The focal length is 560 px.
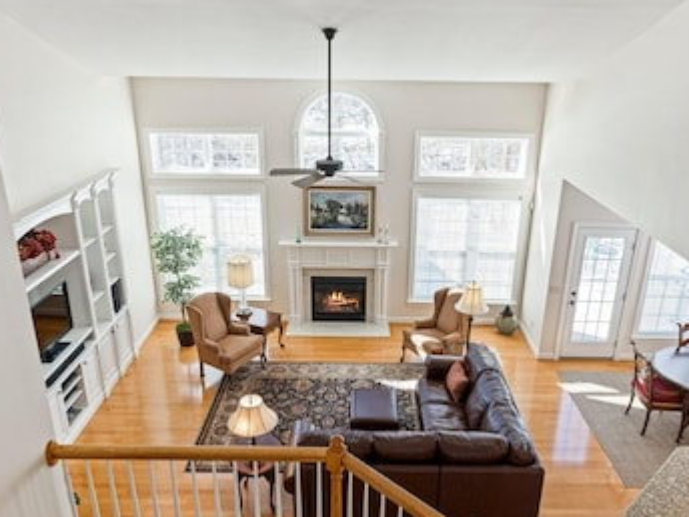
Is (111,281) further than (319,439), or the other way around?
(111,281)

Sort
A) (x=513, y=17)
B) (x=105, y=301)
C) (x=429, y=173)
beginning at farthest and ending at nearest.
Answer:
(x=429, y=173) > (x=105, y=301) > (x=513, y=17)

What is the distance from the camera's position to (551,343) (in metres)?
7.54

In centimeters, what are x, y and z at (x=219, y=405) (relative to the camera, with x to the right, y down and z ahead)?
(-143, 170, 645)

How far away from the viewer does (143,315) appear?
26.4 ft

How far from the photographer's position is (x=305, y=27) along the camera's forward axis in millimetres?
4549

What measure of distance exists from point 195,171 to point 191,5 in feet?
14.1

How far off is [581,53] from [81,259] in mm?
5302

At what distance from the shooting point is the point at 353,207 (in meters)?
8.15

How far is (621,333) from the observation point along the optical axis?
7.44 m

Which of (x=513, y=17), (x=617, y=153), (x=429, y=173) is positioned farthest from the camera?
(x=429, y=173)

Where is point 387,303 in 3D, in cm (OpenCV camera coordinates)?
(67, 70, 860)

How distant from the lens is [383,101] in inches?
304

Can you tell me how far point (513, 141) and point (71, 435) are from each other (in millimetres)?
6521

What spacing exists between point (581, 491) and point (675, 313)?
3601mm

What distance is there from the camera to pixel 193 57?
5676 millimetres

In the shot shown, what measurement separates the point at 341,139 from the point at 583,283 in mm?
3809

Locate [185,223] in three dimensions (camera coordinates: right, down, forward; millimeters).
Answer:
(-2316, -501, 8337)

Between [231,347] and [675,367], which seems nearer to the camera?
[675,367]

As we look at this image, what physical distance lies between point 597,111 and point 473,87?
237cm

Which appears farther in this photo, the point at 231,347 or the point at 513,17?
the point at 231,347

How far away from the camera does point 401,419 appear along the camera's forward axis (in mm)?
6068

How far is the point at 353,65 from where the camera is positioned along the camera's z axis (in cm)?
606
